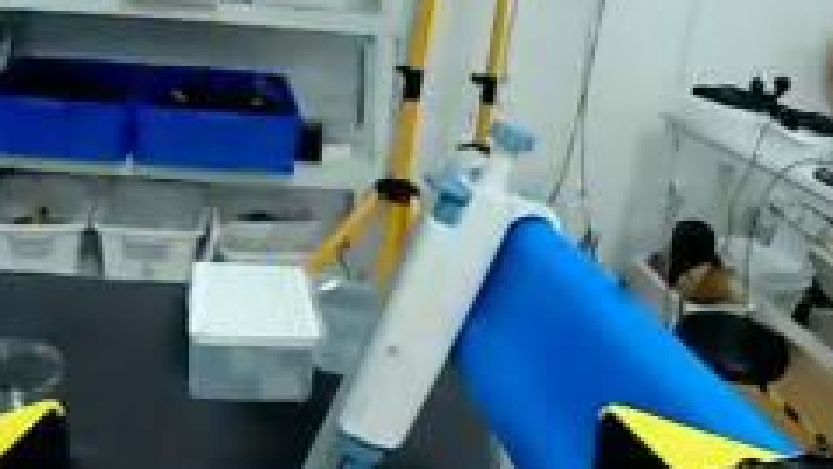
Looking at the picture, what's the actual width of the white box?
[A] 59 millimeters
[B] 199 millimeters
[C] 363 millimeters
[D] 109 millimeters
[D]
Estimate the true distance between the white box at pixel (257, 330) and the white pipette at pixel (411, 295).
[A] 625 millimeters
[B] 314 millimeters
[B]
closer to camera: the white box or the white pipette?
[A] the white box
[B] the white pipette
[B]
